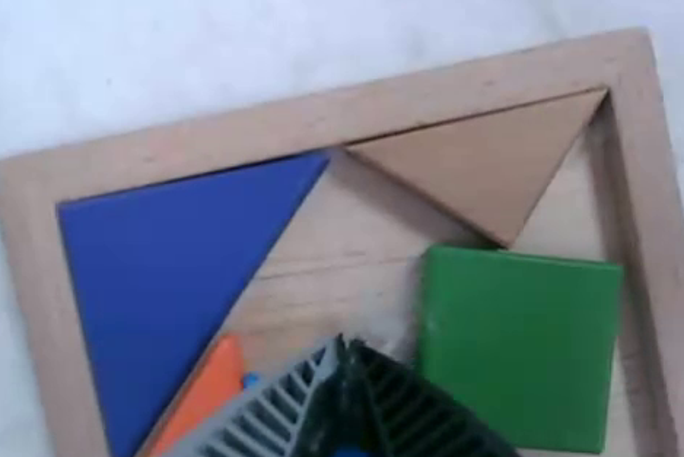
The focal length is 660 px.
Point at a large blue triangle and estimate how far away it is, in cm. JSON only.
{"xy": [164, 270], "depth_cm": 10.5}
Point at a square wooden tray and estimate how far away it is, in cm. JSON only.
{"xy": [654, 228], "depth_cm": 11.0}
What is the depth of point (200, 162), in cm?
10.5
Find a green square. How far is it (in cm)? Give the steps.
Position in the image: (522, 343)
Edges: (418, 338), (613, 360)
Span in the image = √((613 − 418)² + (360 − 338)²) = 196 px
True span ≈ 3.2 cm
Distance = focal length × true span / span in the image = 660 × 3.2 / 196 = 10.8 cm
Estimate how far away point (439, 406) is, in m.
0.10
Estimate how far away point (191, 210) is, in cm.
10.4
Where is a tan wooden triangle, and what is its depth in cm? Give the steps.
Position in the image: (477, 170)
Edges: (475, 116), (504, 244)
Span in the image = √((504 − 475)² + (244 − 116)²) = 131 px
True span ≈ 2.1 cm
Distance = focal length × true span / span in the image = 660 × 2.1 / 131 = 10.6 cm
